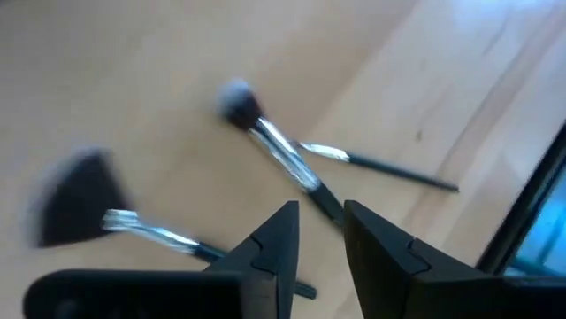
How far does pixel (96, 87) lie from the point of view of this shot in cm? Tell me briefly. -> Maybe 13 centimetres.
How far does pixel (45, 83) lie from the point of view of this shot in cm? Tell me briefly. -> Maybe 12 centimetres.
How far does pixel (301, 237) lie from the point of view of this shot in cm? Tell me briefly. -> Maybe 17 centimetres.
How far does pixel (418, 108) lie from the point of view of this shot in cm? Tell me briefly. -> Maybe 20 centimetres.
